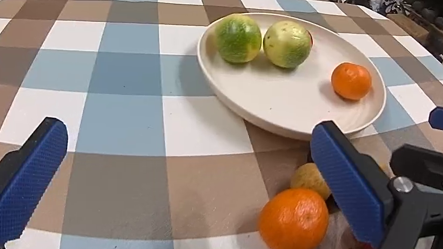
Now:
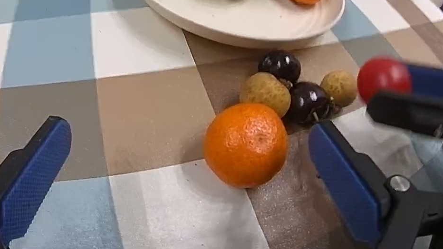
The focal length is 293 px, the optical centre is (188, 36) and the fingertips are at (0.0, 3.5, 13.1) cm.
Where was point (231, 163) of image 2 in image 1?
[282, 236]
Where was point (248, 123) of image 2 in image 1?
[300, 205]
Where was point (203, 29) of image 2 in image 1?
[262, 121]
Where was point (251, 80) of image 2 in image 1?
[301, 169]
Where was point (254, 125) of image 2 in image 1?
[304, 206]
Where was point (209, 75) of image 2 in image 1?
[265, 162]
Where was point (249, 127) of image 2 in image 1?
[300, 208]
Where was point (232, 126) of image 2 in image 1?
[286, 206]
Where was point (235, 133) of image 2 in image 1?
[288, 212]
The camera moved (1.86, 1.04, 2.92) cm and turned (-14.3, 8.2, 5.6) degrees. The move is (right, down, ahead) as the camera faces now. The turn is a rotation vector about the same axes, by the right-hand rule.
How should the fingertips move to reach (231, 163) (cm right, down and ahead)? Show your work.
Same point in image 1: (282, 236)
Lens distortion: too large to triangulate
Estimated depth ≈ 11.6 cm
Right of the camera ≈ 1.8 cm
Down from the camera ≈ 5.5 cm
From the fingertips = (right, down, depth) − fingertips = (1.8, 5.5, 11.6) − (0.0, 3.5, 13.1) = (1.8, 2.0, -1.5) cm
Between the fingers? maybe
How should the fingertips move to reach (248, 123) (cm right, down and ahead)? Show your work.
Same point in image 1: (300, 205)
Lens distortion: too large to triangulate
Estimated depth ≈ 12.2 cm
Right of the camera ≈ 2.6 cm
Down from the camera ≈ 3.8 cm
From the fingertips = (right, down, depth) − fingertips = (2.6, 3.8, 12.2) − (0.0, 3.5, 13.1) = (2.6, 0.3, -0.9) cm
Between the fingers? maybe
